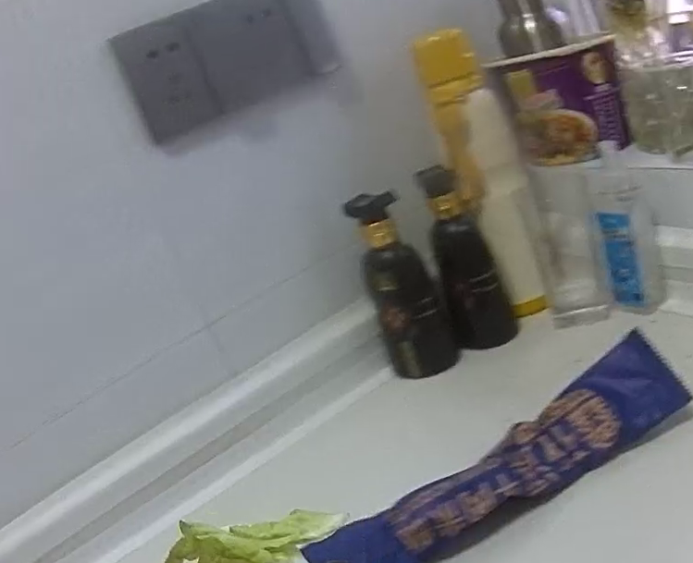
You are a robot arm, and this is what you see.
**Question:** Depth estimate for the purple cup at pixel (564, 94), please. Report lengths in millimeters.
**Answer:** 581

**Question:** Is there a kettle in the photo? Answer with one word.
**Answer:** No

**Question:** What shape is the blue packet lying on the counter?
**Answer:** It is long and narrow, like a tube with a flattened end.

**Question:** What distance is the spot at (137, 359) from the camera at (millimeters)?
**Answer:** 516

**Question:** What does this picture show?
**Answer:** A tilted, slightly blurry view of a white counter against a pale wall, with two black pump bottles, other bottles and containers, a long blue packet and some leafy greens.

